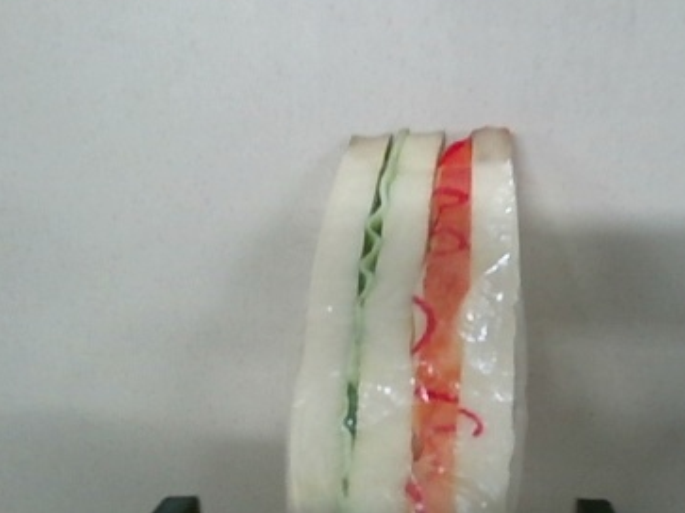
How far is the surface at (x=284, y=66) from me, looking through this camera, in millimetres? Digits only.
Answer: 214
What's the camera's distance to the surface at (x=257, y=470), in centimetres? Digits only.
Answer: 24.1
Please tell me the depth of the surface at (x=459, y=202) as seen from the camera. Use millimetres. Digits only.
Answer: 178
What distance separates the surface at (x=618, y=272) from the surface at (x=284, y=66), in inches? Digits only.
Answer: 4.5
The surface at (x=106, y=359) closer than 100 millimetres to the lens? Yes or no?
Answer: no
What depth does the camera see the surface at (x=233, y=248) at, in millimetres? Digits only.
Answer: 227
